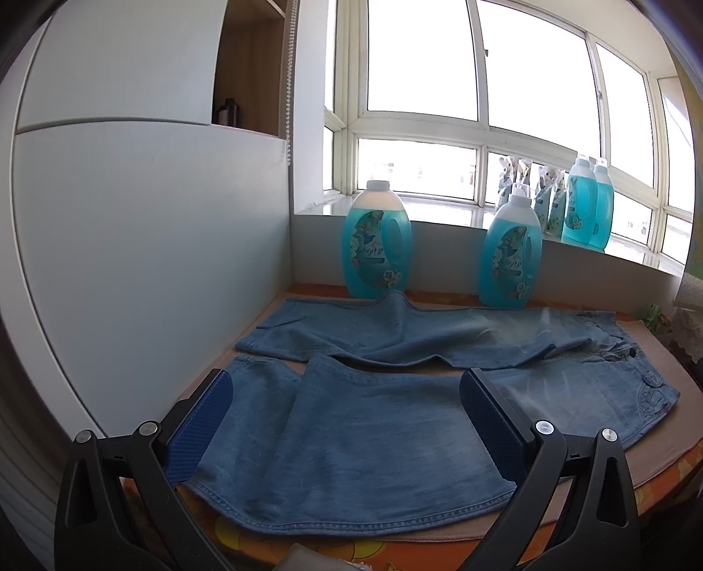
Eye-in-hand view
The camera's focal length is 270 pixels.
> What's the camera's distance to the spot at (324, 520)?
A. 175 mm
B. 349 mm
A
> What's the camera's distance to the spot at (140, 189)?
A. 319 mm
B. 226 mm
B
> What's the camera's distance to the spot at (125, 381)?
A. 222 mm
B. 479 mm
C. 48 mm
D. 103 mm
A
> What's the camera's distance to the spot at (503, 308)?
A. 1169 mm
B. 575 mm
B
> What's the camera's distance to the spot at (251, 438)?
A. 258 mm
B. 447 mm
A
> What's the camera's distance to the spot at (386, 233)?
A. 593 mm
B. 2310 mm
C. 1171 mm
A
